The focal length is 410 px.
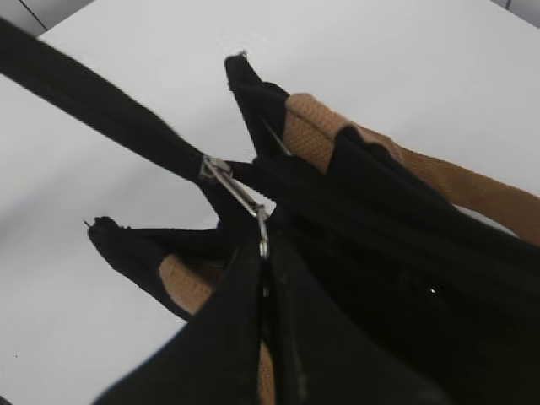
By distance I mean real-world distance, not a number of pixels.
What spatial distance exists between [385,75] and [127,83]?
26.7 cm

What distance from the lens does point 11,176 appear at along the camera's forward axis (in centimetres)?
43.8

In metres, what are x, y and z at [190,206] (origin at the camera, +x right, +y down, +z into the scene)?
(-0.072, 0.017, 0.364)

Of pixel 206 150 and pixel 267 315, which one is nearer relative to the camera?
pixel 267 315

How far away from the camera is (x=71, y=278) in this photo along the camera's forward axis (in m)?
0.370

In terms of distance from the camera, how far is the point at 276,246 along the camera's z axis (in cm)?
11.0

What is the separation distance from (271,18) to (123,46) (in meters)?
0.173

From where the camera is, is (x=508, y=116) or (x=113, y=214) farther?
(x=113, y=214)

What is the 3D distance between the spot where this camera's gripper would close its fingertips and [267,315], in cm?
1.4

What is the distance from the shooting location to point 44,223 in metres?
0.402

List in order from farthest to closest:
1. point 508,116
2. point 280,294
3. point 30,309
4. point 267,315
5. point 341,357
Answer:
point 30,309 → point 508,116 → point 267,315 → point 280,294 → point 341,357

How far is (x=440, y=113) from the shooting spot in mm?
336

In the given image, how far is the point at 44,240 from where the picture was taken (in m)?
0.394

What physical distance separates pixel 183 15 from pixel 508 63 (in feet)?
1.083

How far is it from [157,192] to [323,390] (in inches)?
13.48

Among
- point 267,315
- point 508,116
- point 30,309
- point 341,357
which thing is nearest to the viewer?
point 341,357

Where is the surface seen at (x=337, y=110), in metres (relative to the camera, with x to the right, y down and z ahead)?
(0.058, -0.068, 0.364)

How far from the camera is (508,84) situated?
0.330 m

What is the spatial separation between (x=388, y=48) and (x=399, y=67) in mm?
25

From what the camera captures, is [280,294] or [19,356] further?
[19,356]

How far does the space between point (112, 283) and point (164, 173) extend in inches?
4.18

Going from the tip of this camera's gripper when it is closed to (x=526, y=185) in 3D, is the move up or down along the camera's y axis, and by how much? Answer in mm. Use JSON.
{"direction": "up", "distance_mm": 27}

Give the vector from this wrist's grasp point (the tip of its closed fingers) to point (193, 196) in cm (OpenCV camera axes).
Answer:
(-6.8, -1.7, 24.5)

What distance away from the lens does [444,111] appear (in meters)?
0.335

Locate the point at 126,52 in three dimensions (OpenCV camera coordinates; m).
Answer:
(-0.162, -0.150, 0.465)

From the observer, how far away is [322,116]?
177mm

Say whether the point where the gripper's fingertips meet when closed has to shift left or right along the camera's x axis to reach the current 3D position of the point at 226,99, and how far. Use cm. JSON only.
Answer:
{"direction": "left", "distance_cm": 4.3}
